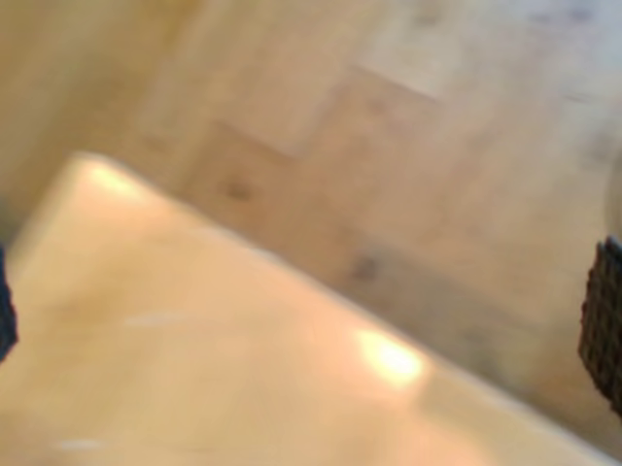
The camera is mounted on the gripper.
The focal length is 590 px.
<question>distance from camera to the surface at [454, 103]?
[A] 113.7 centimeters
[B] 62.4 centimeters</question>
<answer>A</answer>
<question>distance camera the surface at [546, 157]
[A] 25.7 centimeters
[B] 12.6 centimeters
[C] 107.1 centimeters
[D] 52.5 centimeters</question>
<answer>C</answer>
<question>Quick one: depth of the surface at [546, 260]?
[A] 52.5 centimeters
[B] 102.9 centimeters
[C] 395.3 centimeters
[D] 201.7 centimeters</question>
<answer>B</answer>
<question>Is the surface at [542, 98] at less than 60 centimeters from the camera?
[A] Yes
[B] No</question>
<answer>B</answer>
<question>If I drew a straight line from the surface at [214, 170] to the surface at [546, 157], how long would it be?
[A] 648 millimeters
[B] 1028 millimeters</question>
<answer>A</answer>
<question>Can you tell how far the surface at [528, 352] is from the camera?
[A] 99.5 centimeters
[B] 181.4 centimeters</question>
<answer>A</answer>
